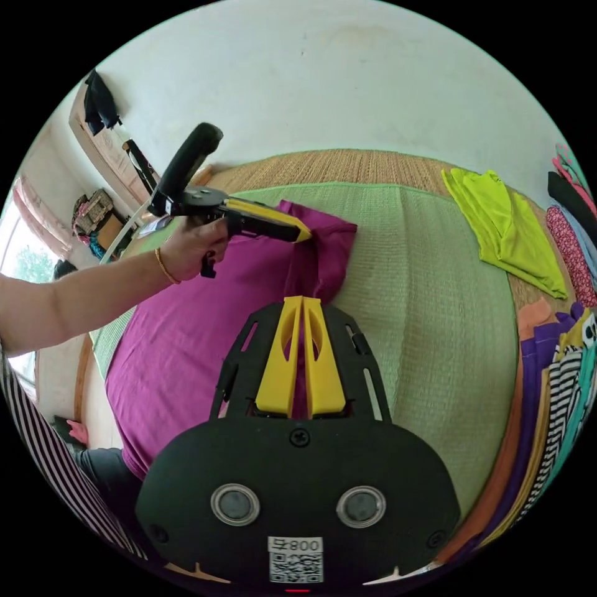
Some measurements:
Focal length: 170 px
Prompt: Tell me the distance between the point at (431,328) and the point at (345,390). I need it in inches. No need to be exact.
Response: 10 inches

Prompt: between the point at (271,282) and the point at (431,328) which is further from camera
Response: the point at (271,282)

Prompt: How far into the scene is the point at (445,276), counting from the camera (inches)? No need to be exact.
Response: 10 inches

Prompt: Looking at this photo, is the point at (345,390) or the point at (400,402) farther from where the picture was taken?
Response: the point at (400,402)

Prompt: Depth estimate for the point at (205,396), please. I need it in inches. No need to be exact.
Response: 11 inches

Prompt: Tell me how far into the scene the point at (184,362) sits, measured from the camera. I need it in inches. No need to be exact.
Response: 13 inches

